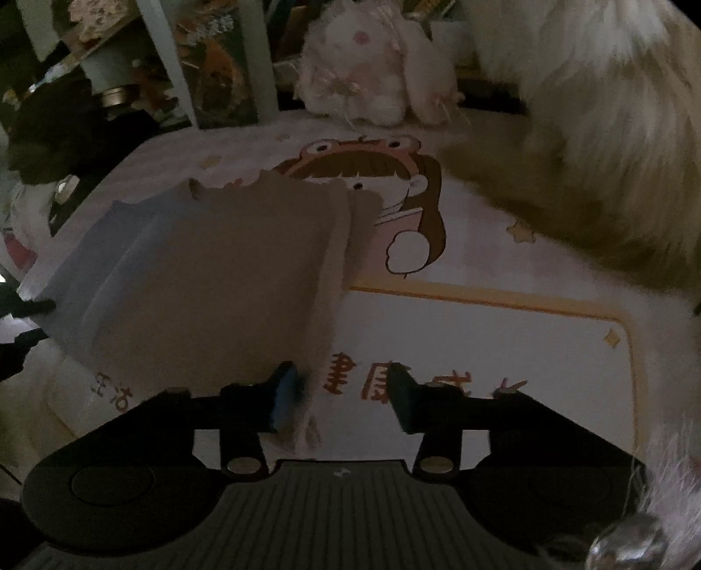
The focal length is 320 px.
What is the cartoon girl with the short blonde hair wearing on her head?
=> Her hair is long and brown; she wears a reddish animal-like hat.
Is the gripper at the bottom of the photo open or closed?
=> The gripper is open.
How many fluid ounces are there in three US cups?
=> Three US cups contain 24 US fluid ounces.
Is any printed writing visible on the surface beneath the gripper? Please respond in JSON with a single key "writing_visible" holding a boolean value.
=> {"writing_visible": true}
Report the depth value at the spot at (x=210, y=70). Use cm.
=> 41.7 cm.
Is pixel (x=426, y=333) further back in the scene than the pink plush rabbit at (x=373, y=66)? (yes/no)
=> No.
